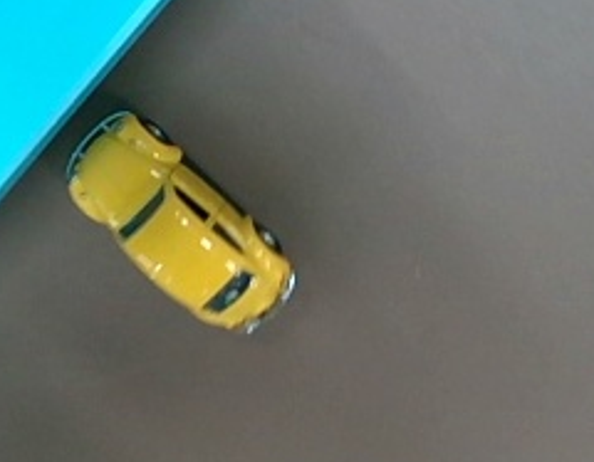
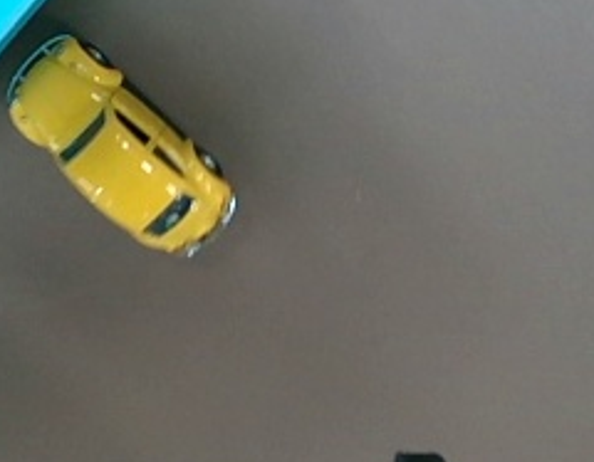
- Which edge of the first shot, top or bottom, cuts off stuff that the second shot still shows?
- bottom
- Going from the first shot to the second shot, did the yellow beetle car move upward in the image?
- yes
